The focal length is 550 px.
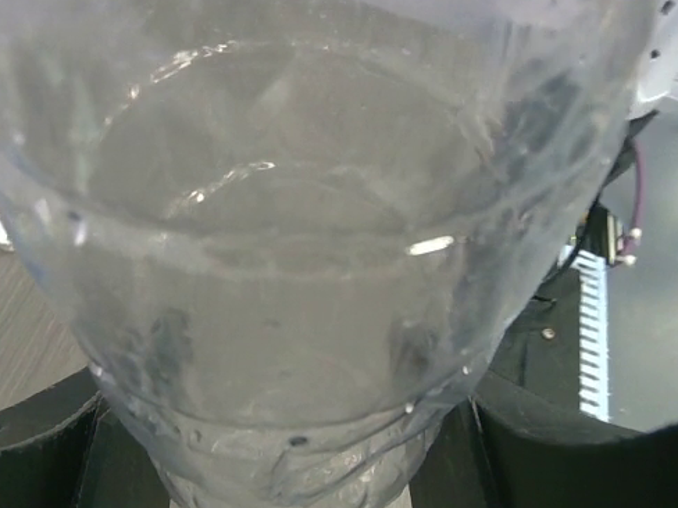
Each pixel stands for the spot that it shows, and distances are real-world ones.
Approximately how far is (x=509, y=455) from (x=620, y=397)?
425 mm

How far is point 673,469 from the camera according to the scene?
0.135ft

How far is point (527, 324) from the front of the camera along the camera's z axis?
1.482ft

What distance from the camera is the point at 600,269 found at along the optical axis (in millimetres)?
505

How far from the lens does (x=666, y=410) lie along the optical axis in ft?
1.439

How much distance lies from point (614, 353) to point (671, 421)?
62mm

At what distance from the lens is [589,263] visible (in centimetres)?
50.7

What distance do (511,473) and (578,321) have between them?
1.429 feet

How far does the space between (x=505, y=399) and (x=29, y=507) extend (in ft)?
0.231

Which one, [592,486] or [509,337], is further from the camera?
[509,337]

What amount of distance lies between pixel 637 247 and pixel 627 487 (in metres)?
0.549

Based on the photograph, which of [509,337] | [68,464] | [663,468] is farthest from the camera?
[509,337]

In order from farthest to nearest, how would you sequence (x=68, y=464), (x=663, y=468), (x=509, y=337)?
(x=509, y=337) > (x=68, y=464) > (x=663, y=468)

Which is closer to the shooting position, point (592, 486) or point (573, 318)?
point (592, 486)

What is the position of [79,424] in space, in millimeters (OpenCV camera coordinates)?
(-40, 26, 80)

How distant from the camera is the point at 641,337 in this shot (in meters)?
0.472

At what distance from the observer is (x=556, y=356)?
44.1 centimetres

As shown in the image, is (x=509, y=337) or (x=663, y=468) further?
(x=509, y=337)

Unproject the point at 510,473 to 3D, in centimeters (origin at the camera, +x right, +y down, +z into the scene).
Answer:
(2.2, 2.8, 7.0)

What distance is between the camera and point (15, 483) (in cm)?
5.8

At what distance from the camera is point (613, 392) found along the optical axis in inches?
17.21

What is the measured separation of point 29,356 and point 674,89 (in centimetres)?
74.8

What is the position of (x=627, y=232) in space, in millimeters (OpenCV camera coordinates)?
(276, -21, 540)
